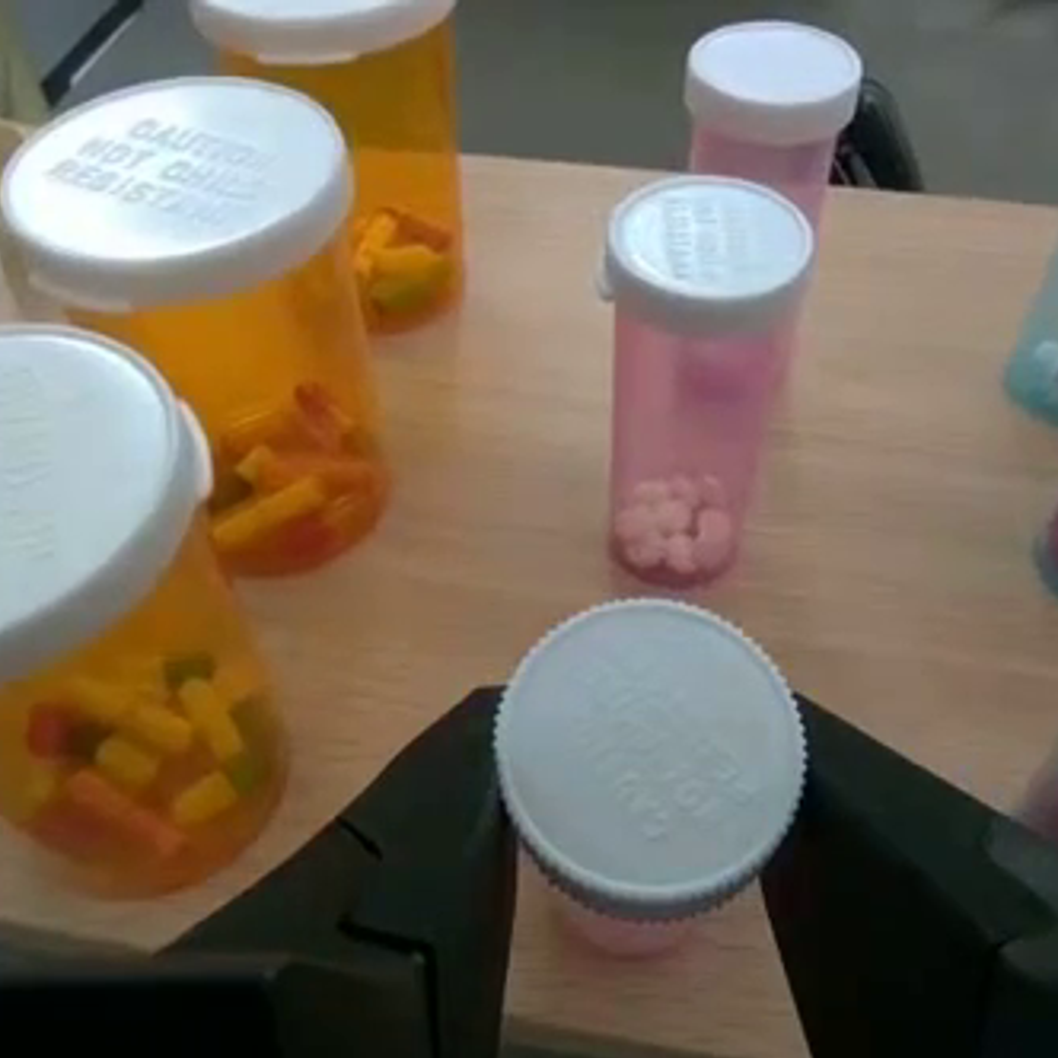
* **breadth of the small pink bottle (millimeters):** 26
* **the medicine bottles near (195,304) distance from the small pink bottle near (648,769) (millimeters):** 84
